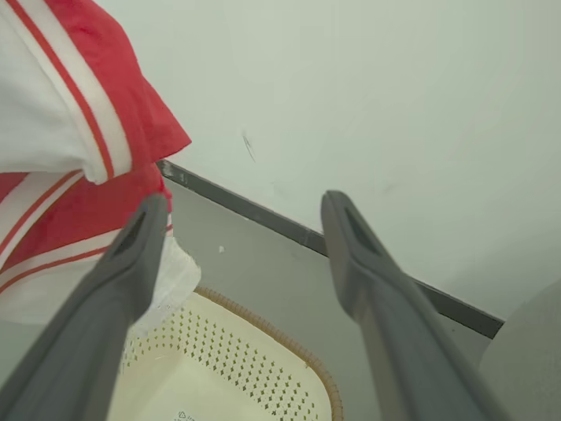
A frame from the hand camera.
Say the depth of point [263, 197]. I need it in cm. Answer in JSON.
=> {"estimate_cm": 76.0}
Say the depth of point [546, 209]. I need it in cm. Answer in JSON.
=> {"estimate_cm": 53.9}
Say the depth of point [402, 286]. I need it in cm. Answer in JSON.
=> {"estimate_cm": 7.8}
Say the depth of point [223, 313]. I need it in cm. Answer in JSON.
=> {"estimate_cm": 48.9}
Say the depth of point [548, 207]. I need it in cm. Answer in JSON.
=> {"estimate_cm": 53.7}
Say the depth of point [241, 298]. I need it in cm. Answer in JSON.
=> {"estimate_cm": 66.6}
